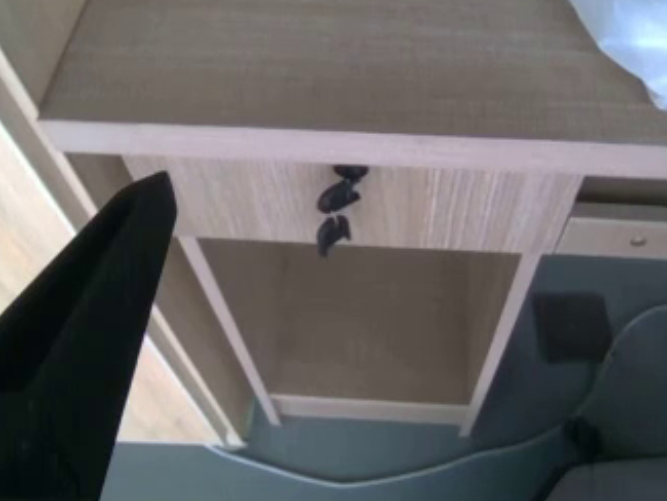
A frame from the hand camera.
farther one between the spot at pixel 27,204 and the spot at pixel 557,329: spot at pixel 557,329
the spot at pixel 33,405 depth (from camera) (cm): 8
farther target (the spot at pixel 663,327, the spot at pixel 489,204): spot at pixel 663,327
depth reading for the spot at pixel 319,83 (cm): 39
the spot at pixel 284,1 distance to camera (cm): 43
the spot at pixel 27,204 to the spot at pixel 33,405 straight line (cm): 39
